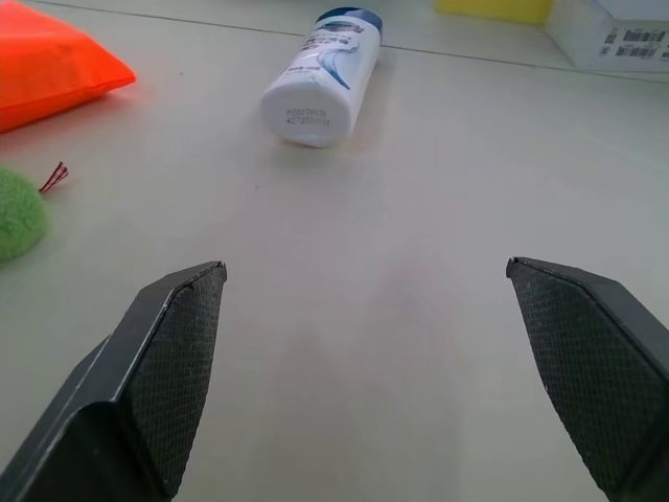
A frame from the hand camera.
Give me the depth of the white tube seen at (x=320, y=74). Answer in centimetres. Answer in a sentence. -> In this image, the depth of the white tube seen at (x=320, y=74) is roughly 19.8cm.
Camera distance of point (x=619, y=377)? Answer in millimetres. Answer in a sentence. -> The estimated depth of point (x=619, y=377) from the camera is 63mm.
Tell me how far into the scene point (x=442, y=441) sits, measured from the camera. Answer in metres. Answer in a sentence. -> Point (x=442, y=441) sits 0.108m from the camera.
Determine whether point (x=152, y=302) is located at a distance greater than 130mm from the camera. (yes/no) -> No
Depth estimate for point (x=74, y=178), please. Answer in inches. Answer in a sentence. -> From the lens, point (x=74, y=178) is about 7.5in away.
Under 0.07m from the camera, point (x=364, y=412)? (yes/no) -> No
